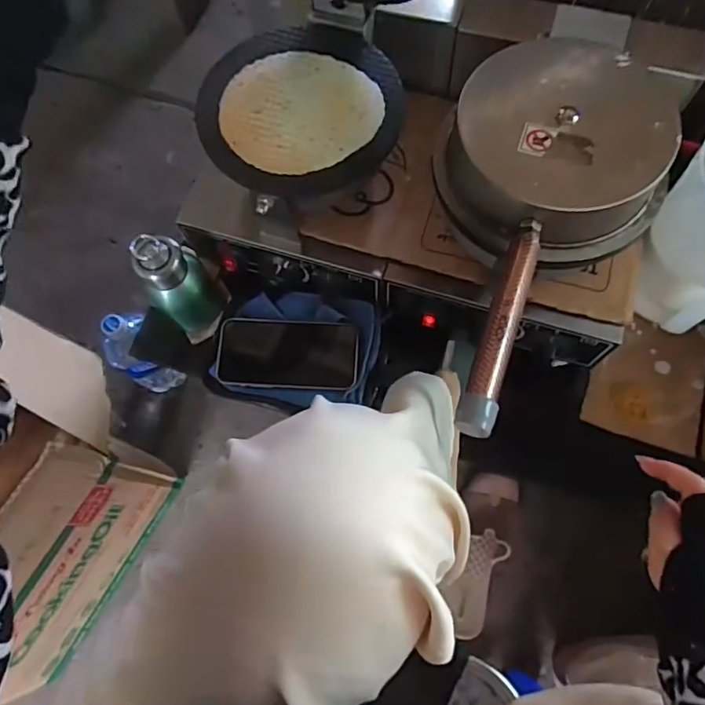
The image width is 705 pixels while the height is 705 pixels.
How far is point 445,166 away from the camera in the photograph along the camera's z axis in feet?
1.557

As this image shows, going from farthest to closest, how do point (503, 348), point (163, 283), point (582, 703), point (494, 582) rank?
point (494, 582) → point (163, 283) → point (582, 703) → point (503, 348)

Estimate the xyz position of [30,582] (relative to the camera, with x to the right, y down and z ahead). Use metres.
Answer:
(-0.347, 0.248, 0.563)

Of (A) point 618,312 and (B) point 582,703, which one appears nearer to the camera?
(B) point 582,703

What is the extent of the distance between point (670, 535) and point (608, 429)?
0.788 ft

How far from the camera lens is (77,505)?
57.6 centimetres

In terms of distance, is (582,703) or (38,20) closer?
(38,20)

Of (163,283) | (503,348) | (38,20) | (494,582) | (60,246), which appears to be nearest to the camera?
(38,20)

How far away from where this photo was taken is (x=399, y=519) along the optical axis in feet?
0.759

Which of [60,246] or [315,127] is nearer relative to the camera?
[315,127]

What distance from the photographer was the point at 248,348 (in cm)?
220.2

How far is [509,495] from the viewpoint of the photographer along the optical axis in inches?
31.58

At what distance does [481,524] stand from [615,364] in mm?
316

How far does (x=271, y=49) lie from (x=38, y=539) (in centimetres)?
56.5

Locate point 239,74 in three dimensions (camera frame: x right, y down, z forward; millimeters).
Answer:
(-117, -287, 542)

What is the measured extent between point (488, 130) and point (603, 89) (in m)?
0.104

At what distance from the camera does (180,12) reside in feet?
3.824

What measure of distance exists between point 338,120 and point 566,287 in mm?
288

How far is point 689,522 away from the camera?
36.3 cm

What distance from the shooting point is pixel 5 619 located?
18.5 centimetres

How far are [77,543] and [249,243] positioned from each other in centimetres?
40.8

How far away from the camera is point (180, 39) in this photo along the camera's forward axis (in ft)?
3.883

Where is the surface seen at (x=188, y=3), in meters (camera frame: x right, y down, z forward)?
(-0.369, -0.782, 1.173)
